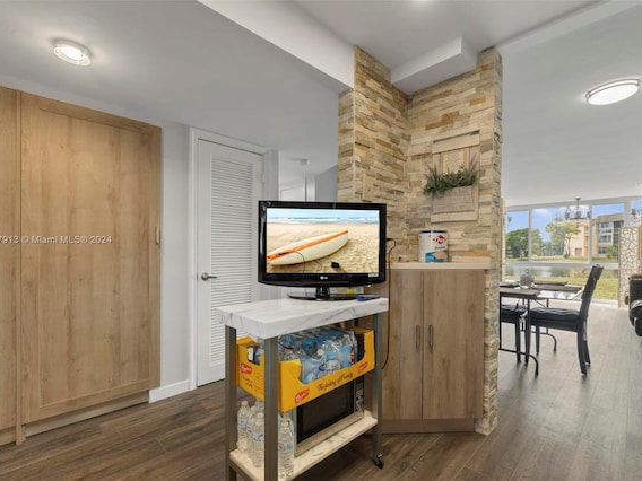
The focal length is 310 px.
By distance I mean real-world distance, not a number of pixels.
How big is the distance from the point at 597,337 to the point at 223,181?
5.26 meters

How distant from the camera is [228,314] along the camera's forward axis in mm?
1438

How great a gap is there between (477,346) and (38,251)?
2.94m

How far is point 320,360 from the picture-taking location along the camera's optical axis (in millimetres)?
1479

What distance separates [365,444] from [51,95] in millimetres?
3097

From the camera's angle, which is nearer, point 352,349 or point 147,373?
point 352,349

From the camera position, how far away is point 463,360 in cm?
199

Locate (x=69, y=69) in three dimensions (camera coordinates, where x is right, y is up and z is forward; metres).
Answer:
(-1.54, 1.05, 1.97)

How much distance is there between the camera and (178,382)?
2727mm

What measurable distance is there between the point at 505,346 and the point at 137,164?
439cm

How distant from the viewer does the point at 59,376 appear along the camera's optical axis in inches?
86.1

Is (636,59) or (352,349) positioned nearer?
(352,349)

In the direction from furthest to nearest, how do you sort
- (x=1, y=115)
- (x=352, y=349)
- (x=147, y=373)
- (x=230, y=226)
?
(x=230, y=226), (x=147, y=373), (x=1, y=115), (x=352, y=349)

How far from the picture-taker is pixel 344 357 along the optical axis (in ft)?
5.19

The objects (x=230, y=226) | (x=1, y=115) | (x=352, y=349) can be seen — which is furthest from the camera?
(x=230, y=226)

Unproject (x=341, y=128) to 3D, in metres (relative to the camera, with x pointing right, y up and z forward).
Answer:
(0.14, 0.75, 2.08)

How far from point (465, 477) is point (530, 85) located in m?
2.73

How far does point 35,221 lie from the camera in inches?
83.1

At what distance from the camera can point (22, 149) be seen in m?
2.06

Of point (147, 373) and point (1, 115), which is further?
point (147, 373)

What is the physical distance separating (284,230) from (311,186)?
3.20m

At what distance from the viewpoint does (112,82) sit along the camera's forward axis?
2116 millimetres

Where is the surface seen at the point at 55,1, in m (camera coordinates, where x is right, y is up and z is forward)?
(-1.18, 1.07, 1.44)
